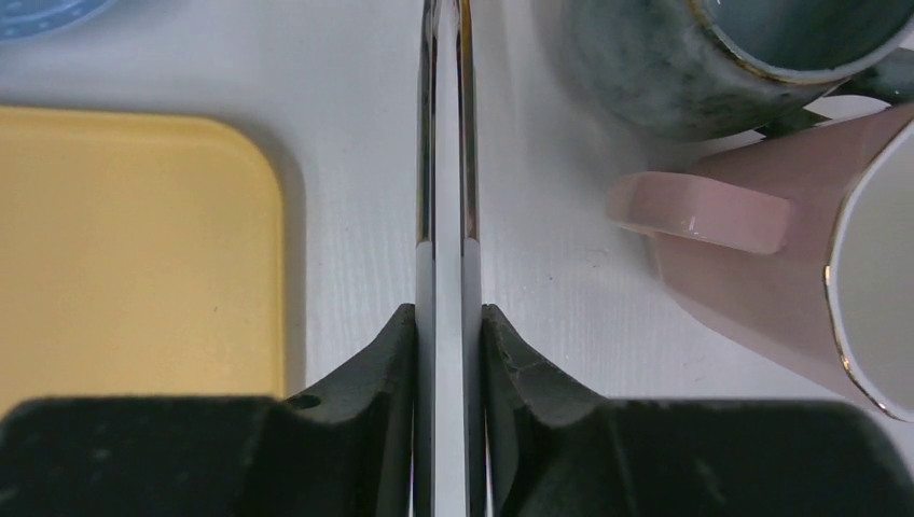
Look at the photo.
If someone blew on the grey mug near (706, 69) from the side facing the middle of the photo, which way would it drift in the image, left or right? right
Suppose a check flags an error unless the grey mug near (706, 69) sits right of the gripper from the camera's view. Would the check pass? yes
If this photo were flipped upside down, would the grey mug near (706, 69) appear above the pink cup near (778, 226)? no
